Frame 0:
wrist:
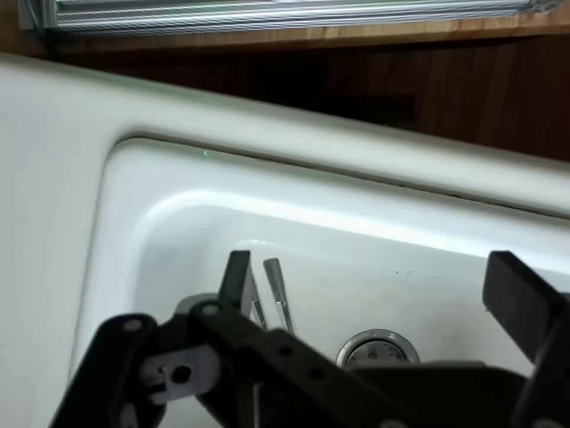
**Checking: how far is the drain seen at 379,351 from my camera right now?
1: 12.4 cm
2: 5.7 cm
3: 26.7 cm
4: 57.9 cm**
4

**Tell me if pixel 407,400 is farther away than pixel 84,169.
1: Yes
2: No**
2

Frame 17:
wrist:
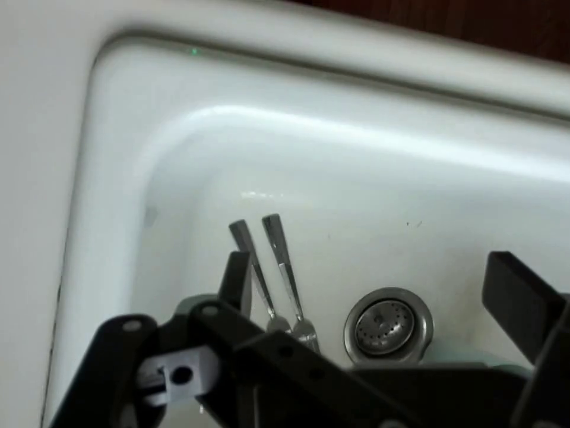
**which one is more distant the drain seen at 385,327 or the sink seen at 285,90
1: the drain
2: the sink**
1

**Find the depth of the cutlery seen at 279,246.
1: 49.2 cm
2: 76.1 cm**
1

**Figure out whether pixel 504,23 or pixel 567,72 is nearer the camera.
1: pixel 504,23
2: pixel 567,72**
2

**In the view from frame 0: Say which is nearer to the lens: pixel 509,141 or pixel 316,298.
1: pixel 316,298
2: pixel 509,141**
1

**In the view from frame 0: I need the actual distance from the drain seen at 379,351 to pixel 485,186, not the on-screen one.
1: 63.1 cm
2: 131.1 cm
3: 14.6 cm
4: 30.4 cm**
4

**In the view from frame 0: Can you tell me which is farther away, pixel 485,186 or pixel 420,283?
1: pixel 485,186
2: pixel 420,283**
2

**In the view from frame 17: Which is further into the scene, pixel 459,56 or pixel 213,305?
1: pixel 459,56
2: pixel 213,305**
1

